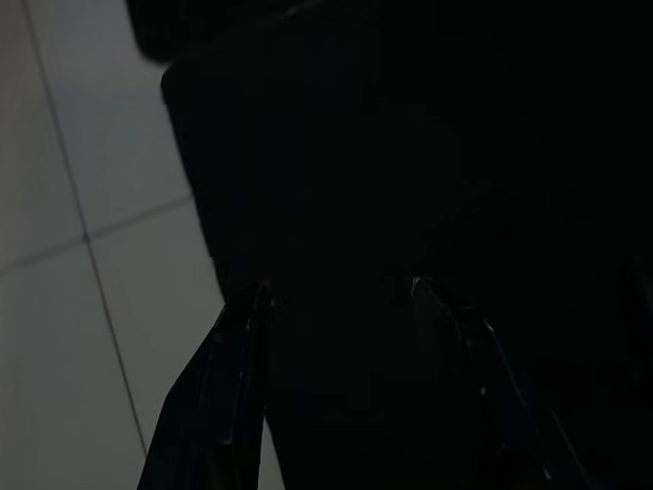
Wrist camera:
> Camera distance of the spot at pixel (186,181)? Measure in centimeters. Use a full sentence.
The distance between the lens and the spot at pixel (186,181) is 67.8 cm.
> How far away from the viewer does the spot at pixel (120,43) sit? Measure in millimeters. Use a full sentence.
Measured from the camera, the spot at pixel (120,43) is 736 mm away.
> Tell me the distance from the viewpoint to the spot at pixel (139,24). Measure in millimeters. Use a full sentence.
From the lens, the spot at pixel (139,24) is about 724 mm away.
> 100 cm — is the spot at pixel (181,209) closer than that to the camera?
Yes.
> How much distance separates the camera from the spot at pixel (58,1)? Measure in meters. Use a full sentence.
Measured from the camera, the spot at pixel (58,1) is 0.771 m away.
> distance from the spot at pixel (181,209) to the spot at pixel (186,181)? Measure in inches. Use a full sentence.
The spot at pixel (181,209) and the spot at pixel (186,181) sit about 1.6 in from each other.
